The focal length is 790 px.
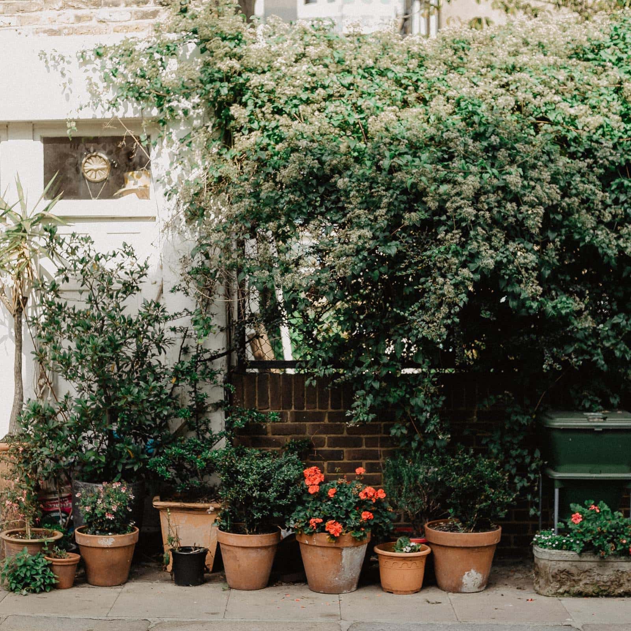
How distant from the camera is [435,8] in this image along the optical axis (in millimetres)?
7121

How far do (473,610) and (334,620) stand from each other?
0.90m

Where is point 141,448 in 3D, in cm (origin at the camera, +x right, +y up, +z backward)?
(-128, -97, -579)

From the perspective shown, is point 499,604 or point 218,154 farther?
point 218,154

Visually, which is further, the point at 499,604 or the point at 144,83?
the point at 144,83

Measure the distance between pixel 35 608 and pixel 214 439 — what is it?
1.63 metres

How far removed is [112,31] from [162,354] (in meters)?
2.64

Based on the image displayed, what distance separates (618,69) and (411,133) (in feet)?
5.84

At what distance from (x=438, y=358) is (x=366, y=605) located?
5.66 feet

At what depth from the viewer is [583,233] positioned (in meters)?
5.24

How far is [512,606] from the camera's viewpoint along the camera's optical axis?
4980 millimetres

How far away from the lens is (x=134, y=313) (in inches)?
248

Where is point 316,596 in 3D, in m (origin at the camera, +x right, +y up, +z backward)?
(0.01, -1.85, -5.19)

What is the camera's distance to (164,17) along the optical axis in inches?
249

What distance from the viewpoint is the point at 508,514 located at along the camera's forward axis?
605cm

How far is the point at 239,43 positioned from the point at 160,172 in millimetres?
1157

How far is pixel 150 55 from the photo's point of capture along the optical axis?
6043 mm

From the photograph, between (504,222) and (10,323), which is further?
(10,323)

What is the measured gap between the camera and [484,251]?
497cm

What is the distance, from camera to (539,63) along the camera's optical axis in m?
5.90

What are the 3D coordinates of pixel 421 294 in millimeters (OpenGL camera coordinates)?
(723, 144, -5395)
